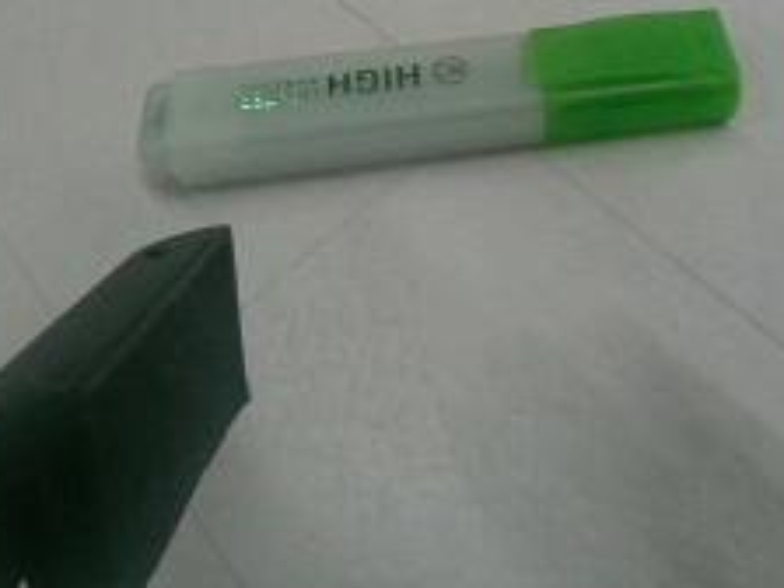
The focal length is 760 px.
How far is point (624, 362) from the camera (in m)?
0.136
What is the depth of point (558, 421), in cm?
13.1
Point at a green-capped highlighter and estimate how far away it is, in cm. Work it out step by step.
Location: (635, 75)
Opposite edges: (142, 134), (732, 62)
Size in pixels = sqrt((732 - 142)^2 + (134 - 62)^2) = 594 px
Real size ≈ 11.9 cm
Distance from the camera = focal length * real size / size in pixels = 760 * 11.9 / 594 = 15.2 cm
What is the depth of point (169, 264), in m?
0.085
